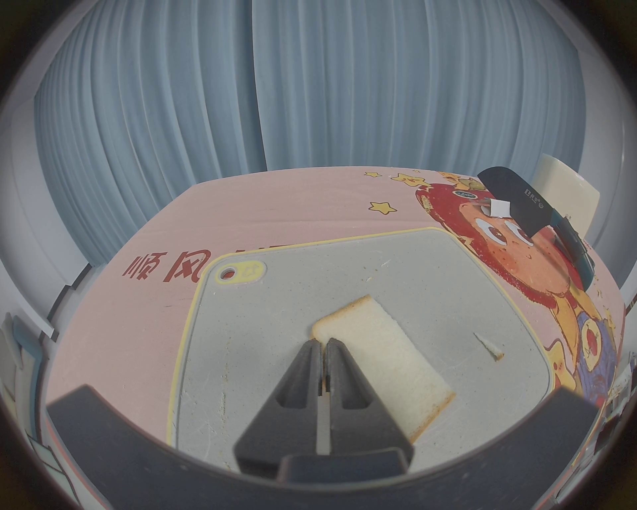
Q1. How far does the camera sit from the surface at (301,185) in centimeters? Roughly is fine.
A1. The surface at (301,185) has a depth from the camera of 30 cm.

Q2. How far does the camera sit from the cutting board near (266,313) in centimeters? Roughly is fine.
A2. The cutting board near (266,313) has a depth from the camera of 11 cm.

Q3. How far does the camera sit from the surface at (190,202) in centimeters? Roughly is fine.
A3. The surface at (190,202) has a depth from the camera of 30 cm.

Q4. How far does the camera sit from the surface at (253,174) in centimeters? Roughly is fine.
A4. The surface at (253,174) has a depth from the camera of 39 cm.

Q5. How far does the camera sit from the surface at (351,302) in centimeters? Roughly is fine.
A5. The surface at (351,302) has a depth from the camera of 11 cm.

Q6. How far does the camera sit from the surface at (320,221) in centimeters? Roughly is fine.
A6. The surface at (320,221) has a depth from the camera of 20 cm.

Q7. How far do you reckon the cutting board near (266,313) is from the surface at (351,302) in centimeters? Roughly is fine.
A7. The real-world distance between the cutting board near (266,313) and the surface at (351,302) is approximately 6 cm.

